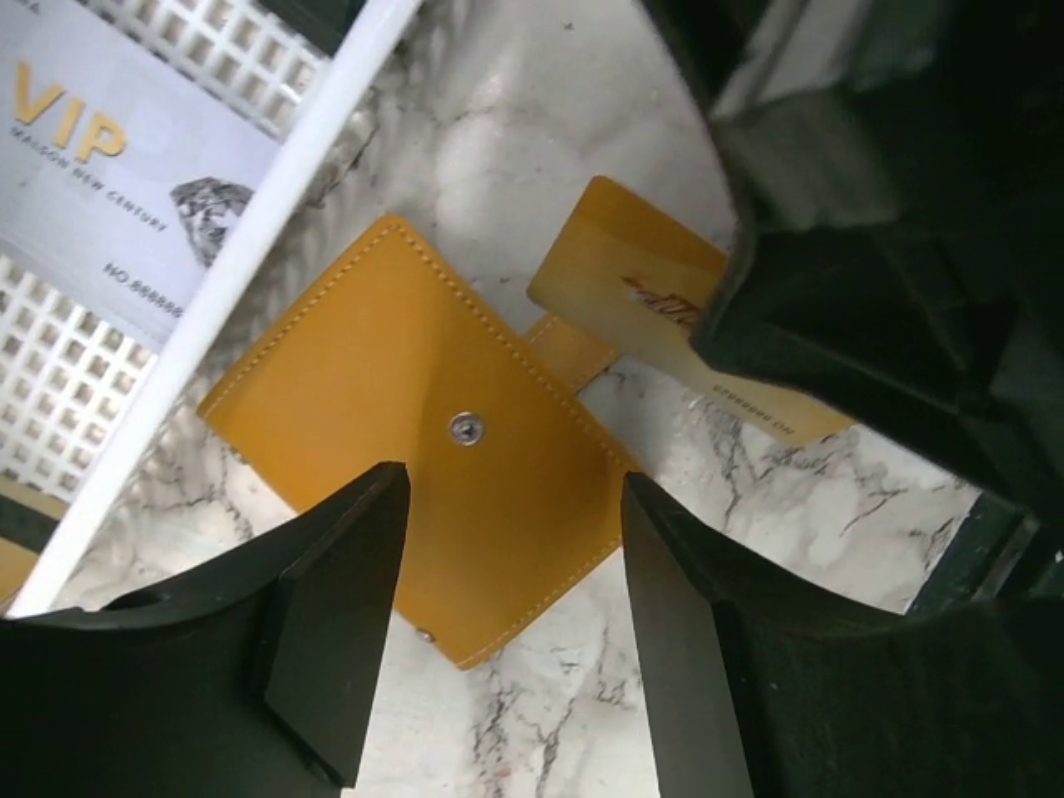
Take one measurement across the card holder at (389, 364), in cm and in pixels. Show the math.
True size ≈ 10.4 cm
Opposite edges: (308, 290), (592, 567)
Size in pixels = √((592 - 308)² + (567 - 290)²) = 397 px
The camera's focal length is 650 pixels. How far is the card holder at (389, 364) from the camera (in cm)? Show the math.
Distance from the camera = focal length · true size / size in pixels = 650 · 10.4 / 397 = 17.0 cm
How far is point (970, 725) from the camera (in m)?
0.035
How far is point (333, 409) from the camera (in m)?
0.166
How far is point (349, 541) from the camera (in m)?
0.107
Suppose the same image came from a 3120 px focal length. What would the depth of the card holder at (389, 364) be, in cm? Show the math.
Distance from the camera = focal length · true size / size in pixels = 3120 · 10.4 / 397 = 81.7 cm
